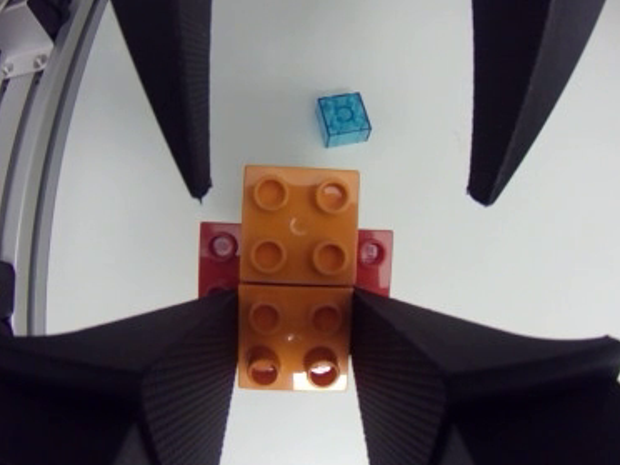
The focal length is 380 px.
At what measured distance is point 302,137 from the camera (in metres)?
0.266

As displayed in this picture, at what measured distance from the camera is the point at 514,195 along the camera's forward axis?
10.44 inches

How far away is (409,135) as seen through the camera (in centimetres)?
27.1

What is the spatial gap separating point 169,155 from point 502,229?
0.252 meters

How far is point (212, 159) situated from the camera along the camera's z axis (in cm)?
26.0

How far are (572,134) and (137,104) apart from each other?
1.257ft

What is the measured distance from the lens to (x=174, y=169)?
0.256 metres

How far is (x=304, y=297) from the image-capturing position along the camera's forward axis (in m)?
0.105

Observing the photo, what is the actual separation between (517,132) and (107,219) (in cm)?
25.6

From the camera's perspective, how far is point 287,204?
4.12 inches

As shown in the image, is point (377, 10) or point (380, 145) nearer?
point (380, 145)

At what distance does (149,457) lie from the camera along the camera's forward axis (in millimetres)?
42

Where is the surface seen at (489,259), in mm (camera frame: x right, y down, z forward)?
(129, 21, 253)

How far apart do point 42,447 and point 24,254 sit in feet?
0.779

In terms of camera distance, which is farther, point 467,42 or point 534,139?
point 467,42

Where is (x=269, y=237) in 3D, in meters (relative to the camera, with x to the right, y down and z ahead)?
(-0.011, 0.001, 0.104)

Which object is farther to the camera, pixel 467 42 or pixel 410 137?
pixel 467 42
